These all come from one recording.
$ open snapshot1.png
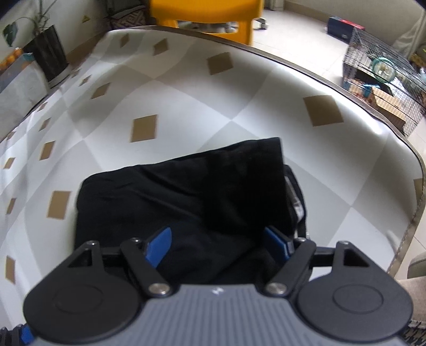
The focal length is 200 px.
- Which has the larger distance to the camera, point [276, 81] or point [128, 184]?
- Point [276, 81]
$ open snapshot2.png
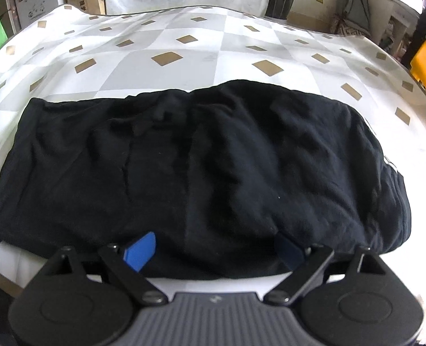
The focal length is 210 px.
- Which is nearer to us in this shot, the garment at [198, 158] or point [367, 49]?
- The garment at [198, 158]
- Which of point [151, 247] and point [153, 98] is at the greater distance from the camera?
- Point [153, 98]
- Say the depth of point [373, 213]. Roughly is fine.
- Approximately 17 centimetres
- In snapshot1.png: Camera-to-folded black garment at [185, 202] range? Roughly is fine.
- Approximately 19 centimetres
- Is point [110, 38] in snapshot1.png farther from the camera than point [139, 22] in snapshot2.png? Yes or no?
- No
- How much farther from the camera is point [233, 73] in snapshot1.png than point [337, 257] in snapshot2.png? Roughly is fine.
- 19 centimetres
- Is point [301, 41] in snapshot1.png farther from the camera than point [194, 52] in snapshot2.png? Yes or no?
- Yes
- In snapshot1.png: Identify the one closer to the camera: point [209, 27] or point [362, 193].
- Point [362, 193]
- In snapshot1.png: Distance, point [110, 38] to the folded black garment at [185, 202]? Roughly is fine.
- Approximately 66 centimetres
